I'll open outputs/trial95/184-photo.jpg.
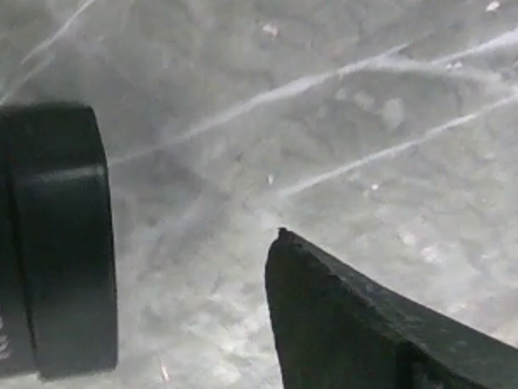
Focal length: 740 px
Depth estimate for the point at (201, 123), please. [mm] about 153 millimeters
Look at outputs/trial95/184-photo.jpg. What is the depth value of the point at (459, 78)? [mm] about 174 millimeters
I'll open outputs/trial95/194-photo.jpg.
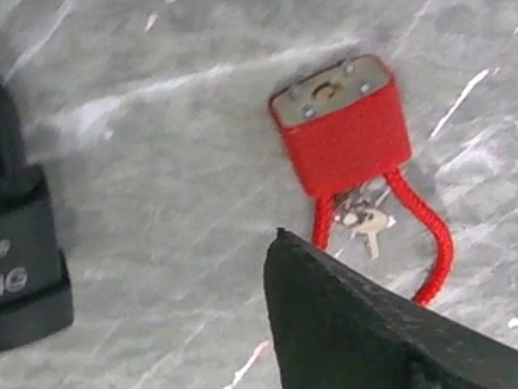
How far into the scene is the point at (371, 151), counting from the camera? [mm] about 220 millimeters
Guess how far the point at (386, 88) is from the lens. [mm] about 208 millimeters
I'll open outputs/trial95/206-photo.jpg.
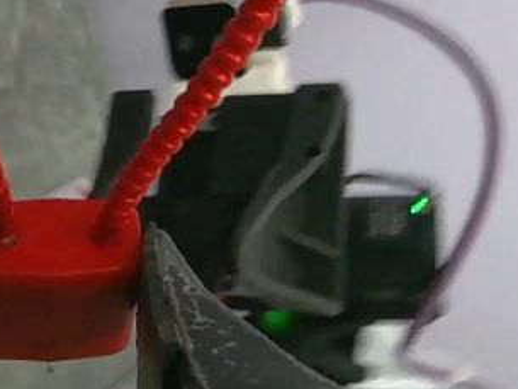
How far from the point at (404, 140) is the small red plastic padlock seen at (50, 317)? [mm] about 704 millimeters
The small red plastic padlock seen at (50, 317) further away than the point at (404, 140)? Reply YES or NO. NO
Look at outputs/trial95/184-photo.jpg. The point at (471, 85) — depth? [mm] about 177 millimeters
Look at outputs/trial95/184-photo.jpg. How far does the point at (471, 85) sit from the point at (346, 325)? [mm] about 88 millimeters
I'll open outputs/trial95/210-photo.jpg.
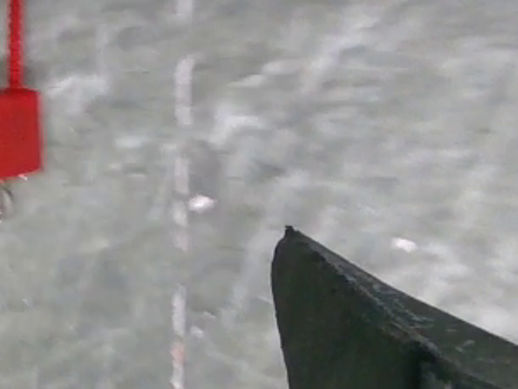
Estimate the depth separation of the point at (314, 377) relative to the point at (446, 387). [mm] about 43 millimeters
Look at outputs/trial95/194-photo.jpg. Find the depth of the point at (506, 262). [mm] about 321 millimeters
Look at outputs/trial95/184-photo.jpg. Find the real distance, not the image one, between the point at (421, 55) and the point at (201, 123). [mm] about 49 millimeters
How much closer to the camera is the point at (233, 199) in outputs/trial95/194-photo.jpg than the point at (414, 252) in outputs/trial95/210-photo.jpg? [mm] 146 millimeters
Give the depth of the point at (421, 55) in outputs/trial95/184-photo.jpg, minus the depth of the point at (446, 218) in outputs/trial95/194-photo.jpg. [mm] -124 millimeters
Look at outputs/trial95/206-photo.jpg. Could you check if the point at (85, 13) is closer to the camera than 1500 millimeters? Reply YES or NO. YES
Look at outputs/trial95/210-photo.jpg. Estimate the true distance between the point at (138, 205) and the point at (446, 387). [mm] about 234 millimeters
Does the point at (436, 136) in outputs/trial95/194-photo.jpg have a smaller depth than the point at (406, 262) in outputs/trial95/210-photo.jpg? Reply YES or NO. YES
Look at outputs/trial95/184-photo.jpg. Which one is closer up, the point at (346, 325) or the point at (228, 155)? the point at (346, 325)
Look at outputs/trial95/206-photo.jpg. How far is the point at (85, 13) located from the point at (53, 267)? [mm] about 743 millimeters
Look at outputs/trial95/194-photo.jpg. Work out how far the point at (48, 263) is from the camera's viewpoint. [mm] about 194 millimeters
